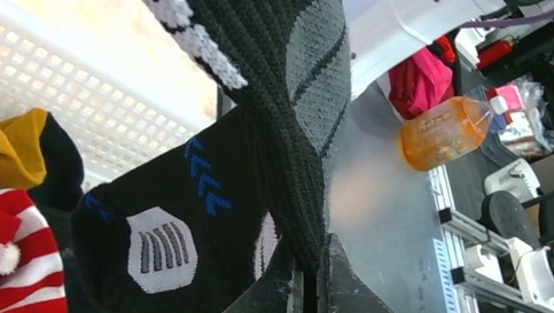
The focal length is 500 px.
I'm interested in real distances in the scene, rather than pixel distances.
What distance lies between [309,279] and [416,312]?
711mm

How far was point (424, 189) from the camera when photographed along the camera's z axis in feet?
3.146

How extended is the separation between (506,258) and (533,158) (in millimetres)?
3625

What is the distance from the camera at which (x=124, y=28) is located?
591mm

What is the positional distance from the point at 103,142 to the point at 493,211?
173.7 centimetres

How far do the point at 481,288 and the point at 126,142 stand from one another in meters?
0.743

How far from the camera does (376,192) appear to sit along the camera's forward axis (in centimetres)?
82.6

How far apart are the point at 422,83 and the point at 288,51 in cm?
91.2

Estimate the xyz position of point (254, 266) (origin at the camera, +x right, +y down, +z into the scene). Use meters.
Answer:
(-0.007, 0.037, 0.168)

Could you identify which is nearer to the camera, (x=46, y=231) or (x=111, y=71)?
(x=46, y=231)

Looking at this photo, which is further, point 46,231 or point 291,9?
point 46,231

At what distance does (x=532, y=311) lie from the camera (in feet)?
3.394

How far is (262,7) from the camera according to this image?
0.096 m

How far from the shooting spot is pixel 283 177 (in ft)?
0.340

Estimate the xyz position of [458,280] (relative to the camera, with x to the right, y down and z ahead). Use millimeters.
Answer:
(332, 227, 874)

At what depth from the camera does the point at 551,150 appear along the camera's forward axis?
4.115 metres

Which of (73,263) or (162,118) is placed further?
(162,118)

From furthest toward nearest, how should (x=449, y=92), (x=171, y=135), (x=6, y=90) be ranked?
(x=449, y=92) > (x=171, y=135) > (x=6, y=90)

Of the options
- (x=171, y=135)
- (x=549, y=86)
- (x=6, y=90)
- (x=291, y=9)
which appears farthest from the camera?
(x=549, y=86)

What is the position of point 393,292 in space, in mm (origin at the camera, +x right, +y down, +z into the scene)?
(177, 207, 729)

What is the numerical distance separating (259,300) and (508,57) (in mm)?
5165

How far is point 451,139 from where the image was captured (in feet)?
2.890

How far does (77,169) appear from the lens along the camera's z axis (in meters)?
0.400
